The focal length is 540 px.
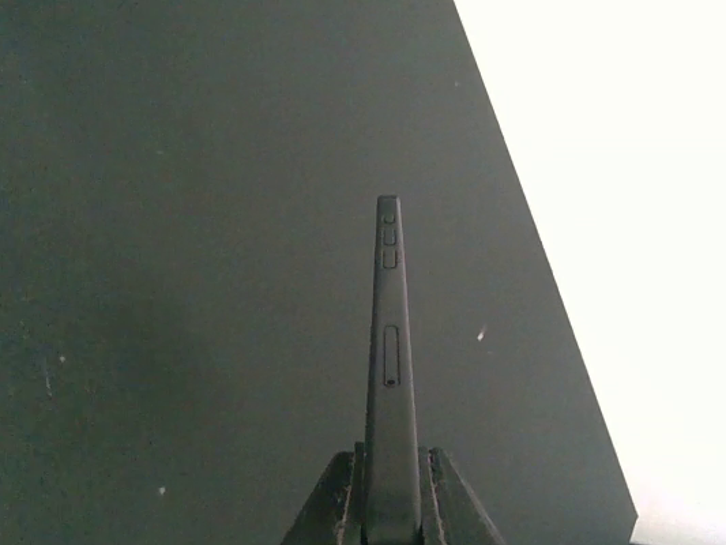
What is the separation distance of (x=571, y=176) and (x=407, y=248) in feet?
0.622

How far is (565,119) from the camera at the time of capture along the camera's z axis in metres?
0.433

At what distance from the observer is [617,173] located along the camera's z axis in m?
0.425

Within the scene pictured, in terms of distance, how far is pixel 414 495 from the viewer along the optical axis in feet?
0.243

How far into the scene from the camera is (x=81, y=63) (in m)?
0.219

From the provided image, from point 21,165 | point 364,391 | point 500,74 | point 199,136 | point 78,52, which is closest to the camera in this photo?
point 21,165

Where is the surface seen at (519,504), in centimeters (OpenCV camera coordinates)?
(11.9, 17.6, 39.4)

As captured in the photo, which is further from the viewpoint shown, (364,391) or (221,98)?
(364,391)

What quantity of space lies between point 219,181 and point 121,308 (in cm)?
7.7

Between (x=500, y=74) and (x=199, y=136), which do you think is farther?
(x=500, y=74)

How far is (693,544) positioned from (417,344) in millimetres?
425

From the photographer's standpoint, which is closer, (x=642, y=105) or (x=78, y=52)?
(x=78, y=52)

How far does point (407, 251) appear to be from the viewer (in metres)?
0.348

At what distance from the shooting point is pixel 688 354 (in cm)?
45.0

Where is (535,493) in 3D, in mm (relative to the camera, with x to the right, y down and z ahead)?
(137, 176, 413)

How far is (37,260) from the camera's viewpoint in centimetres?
19.6

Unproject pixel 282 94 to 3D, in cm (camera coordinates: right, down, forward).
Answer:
(-4.4, -9.6, 29.4)

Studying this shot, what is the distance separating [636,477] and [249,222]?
1.612ft

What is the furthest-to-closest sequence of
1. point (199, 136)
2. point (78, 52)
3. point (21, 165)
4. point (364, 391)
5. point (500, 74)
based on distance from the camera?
1. point (500, 74)
2. point (364, 391)
3. point (199, 136)
4. point (78, 52)
5. point (21, 165)

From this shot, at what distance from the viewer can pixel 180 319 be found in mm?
231

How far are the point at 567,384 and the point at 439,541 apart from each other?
45.9 cm

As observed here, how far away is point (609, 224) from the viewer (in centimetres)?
44.6
